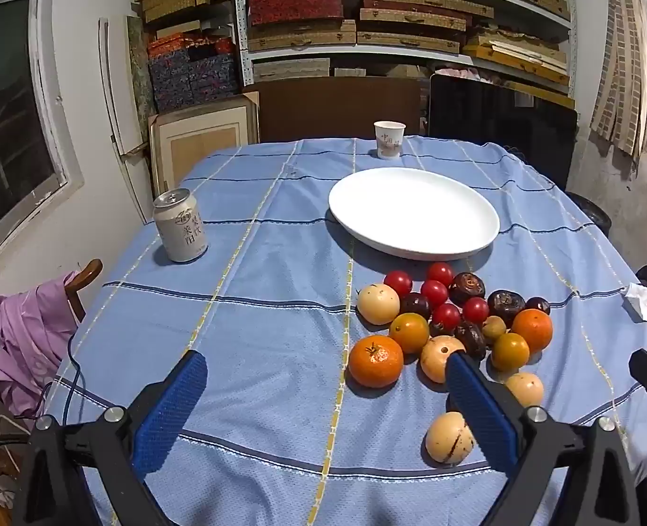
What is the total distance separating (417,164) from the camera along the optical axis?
2.062ft

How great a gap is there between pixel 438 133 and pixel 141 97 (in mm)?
1660

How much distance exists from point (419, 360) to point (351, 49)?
1461 mm

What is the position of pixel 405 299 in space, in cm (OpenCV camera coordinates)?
(8.2, 3.6, 28.2)

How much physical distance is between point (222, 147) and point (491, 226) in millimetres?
1377

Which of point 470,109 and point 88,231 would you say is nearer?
point 88,231

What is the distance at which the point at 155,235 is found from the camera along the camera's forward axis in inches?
17.02

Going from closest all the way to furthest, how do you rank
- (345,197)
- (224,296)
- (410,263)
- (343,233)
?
1. (224,296)
2. (410,263)
3. (343,233)
4. (345,197)

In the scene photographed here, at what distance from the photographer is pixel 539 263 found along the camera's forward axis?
0.340 m

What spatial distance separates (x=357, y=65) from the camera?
1270 millimetres

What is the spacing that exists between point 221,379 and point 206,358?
31 millimetres

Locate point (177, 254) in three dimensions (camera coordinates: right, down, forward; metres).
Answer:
(-0.202, -0.013, 0.368)

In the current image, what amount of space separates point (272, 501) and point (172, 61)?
74.25 inches

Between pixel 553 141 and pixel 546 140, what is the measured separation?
0.203 feet

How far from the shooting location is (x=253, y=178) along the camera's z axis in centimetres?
58.4

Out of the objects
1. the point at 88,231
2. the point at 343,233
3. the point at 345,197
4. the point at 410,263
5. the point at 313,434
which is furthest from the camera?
the point at 88,231

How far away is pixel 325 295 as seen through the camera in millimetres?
319

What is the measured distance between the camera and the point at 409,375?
238 mm

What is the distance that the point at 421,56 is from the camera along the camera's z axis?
1.149m

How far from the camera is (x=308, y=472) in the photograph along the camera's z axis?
0.173 metres

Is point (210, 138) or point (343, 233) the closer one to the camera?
point (343, 233)

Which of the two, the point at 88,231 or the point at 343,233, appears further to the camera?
the point at 88,231

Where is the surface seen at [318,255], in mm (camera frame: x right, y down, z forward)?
(-7, -9, 373)
